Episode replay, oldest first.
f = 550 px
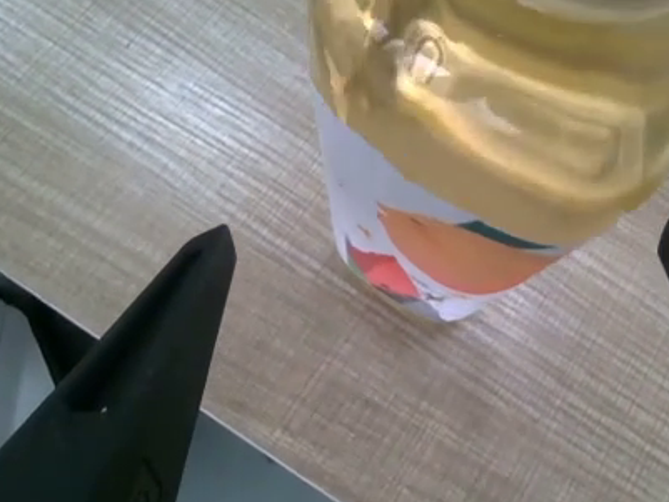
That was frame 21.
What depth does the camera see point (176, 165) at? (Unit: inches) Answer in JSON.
{"result_in": 9.0}
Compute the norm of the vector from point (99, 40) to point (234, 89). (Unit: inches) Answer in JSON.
{"result_in": 2.4}
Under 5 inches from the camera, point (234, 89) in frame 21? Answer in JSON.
{"result": false}
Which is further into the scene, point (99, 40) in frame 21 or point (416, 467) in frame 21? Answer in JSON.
{"result": "point (99, 40) in frame 21"}
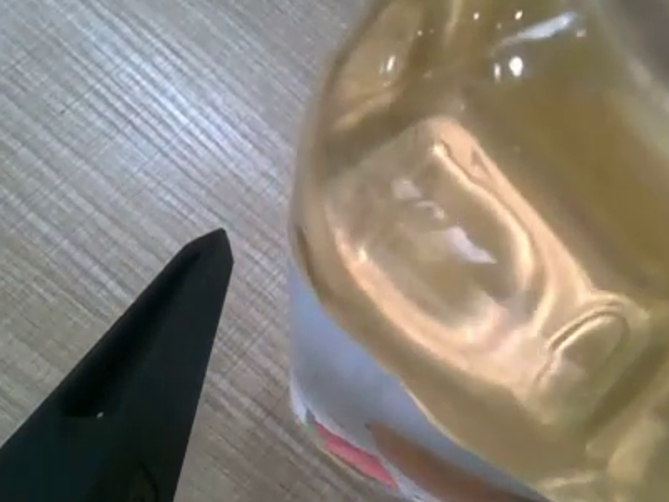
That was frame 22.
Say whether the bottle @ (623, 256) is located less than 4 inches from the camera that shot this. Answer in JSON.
{"result": false}
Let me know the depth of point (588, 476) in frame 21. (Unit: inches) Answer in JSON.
{"result_in": 7.7}
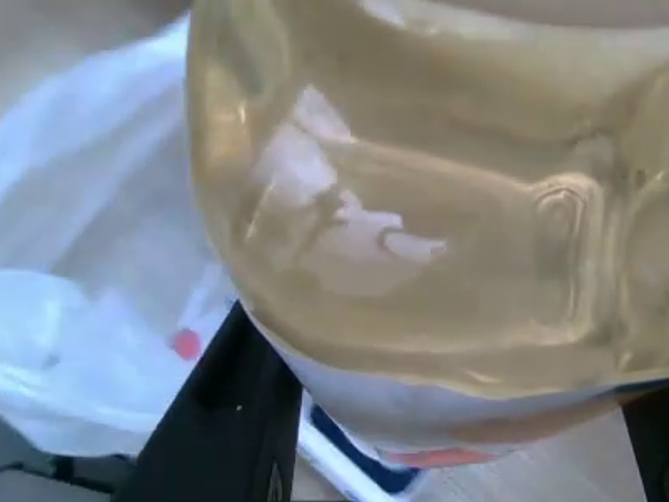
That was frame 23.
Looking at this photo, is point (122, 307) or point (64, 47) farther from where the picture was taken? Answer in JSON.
{"result": "point (64, 47)"}
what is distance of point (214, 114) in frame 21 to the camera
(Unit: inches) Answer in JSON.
{"result_in": 9.2}
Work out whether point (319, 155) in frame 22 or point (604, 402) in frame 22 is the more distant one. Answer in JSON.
{"result": "point (319, 155) in frame 22"}
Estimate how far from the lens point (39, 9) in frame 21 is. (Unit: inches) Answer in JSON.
{"result_in": 9.7}
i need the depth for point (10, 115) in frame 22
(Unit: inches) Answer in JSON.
{"result_in": 7.9}
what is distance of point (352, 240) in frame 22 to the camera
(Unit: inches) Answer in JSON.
{"result_in": 7.3}
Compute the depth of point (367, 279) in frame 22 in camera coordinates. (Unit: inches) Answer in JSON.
{"result_in": 7.1}
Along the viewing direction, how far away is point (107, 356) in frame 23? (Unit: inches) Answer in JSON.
{"result_in": 14.5}
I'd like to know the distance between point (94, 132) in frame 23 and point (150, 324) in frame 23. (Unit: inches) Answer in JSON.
{"result_in": 5.1}
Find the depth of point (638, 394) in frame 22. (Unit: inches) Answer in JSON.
{"result_in": 6.6}
